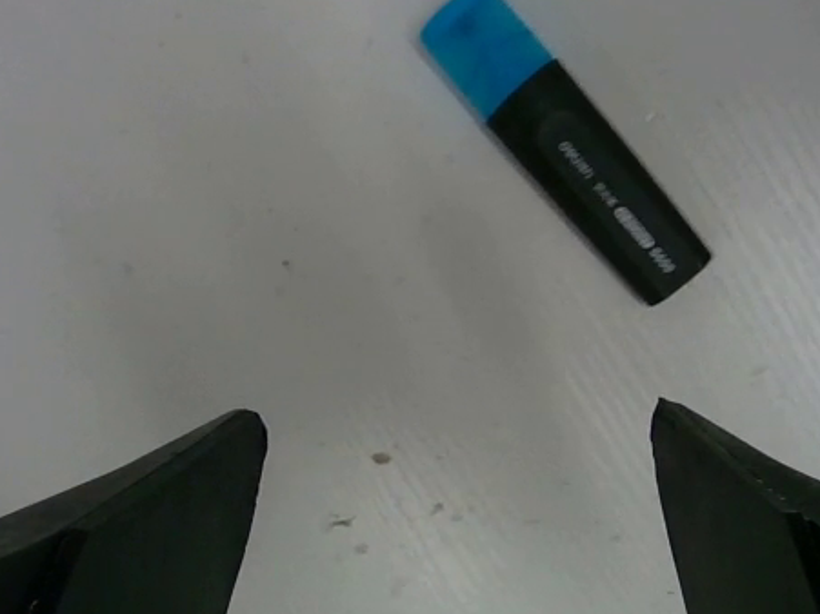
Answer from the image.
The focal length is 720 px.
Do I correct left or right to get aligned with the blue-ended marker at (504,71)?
right
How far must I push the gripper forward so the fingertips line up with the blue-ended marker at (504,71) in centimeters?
10.2
